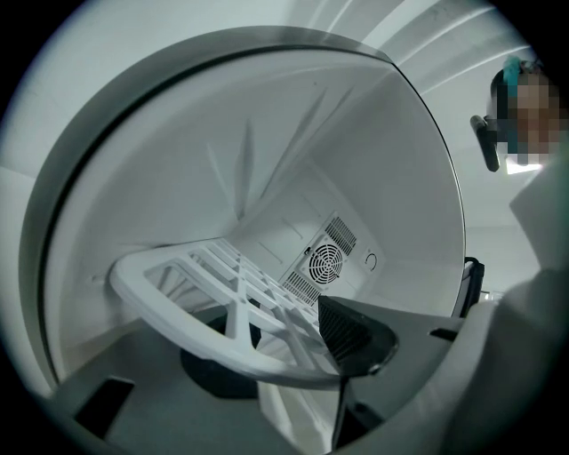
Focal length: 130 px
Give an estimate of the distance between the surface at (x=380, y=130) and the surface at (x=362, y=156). 51 millimetres
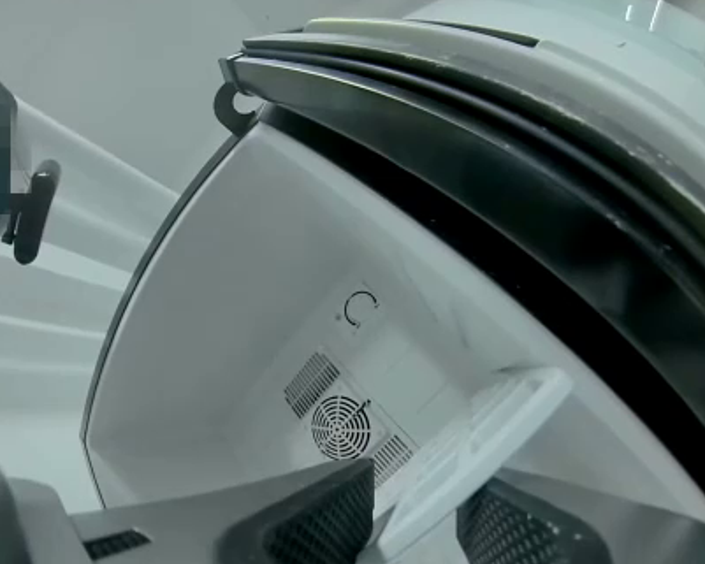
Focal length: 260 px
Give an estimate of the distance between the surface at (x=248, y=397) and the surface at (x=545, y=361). 395 millimetres
